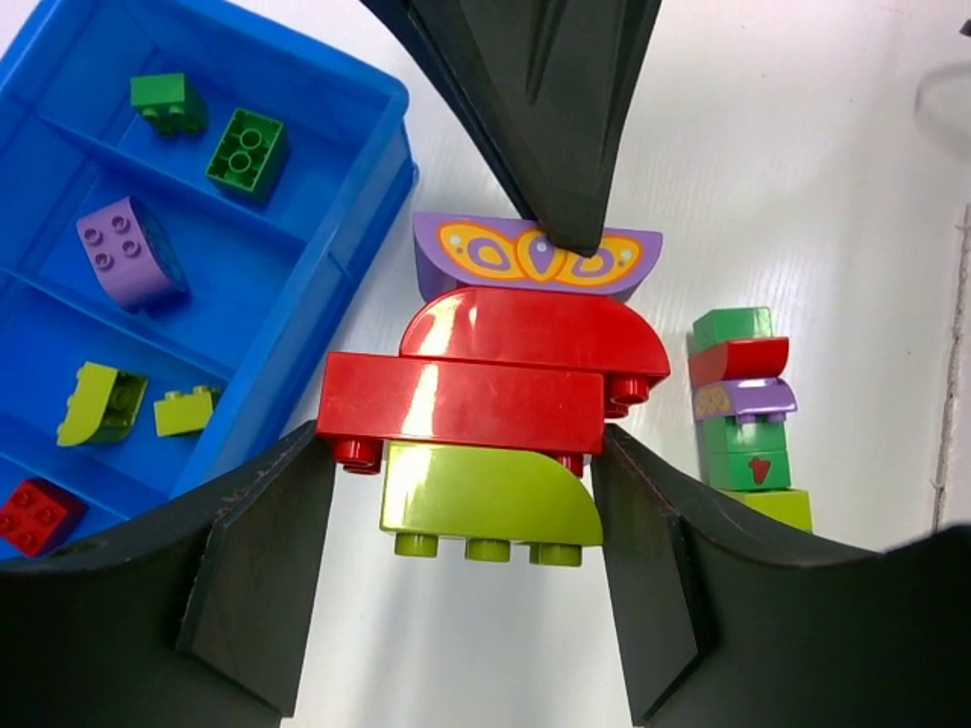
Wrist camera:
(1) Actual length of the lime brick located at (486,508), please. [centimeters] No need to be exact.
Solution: It comes to about 4 cm.
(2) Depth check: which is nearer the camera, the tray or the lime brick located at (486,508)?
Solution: It looks like the lime brick is nearer.
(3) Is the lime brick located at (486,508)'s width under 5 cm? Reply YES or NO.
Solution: YES
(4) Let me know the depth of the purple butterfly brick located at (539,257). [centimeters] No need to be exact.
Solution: Maybe 14 cm.
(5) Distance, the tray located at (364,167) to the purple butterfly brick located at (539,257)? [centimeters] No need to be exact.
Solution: Roughly 18 cm in a straight line.
